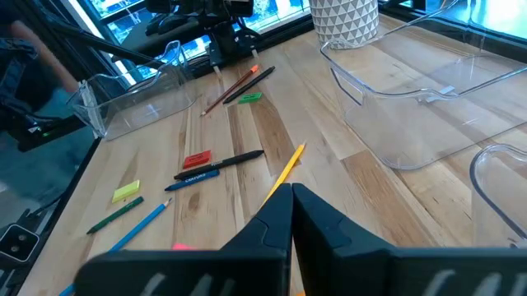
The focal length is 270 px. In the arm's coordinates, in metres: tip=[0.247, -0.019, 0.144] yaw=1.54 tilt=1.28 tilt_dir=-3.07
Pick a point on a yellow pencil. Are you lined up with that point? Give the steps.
Yellow pencil: pixel (295, 156)
Going straight down, the gripper lands: below the picture
Gap right in the picture ≈ -0.024 m
Gap up in the picture ≈ 0.204 m
Picture right, in the arm's axes = (cos(yaw), sin(yaw)) = (cos(1.54), sin(1.54)) = (0.031, 1.000)
Picture up, in the arm's axes = (-sin(yaw), cos(yaw)) = (-1.000, 0.031)
Move = gap right × picture right + gap up × picture up = -0.024 × (0.031, 1.000) + 0.204 × (-1.000, 0.031) = (-0.205, -0.018) m
Goal = tip + move = (0.247, -0.019) + (-0.205, -0.018) = (0.042, -0.037) m
Length of the move = √((-0.205)² + (-0.018)²) = 0.206 m
Lined up (within 0.02 m)? 0.206 ≥ 0.02, so no
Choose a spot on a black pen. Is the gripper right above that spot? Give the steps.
Black pen: pixel (253, 154)
Going straight down, the gripper lands: below the picture
Gap right in the picture ≈ -0.085 m
Gap up in the picture ≈ 0.230 m
Picture right, in the arm's axes = (cos(yaw), sin(yaw)) = (cos(1.54), sin(1.54)) = (0.031, 1.000)
Picture up, in the arm's axes = (-sin(yaw), cos(yaw)) = (-1.000, 0.031)
Move = gap right × picture right + gap up × picture up = -0.085 × (0.031, 1.000) + 0.230 × (-1.000, 0.031) = (-0.233, -0.078) m
Goal = tip + move = (0.247, -0.019) + (-0.233, -0.078) = (0.014, -0.097) m
Length of the move = √((-0.233)² + (-0.078)²) = 0.246 m
Lined up (within 0.02 m)? 0.246 ≥ 0.02, so no
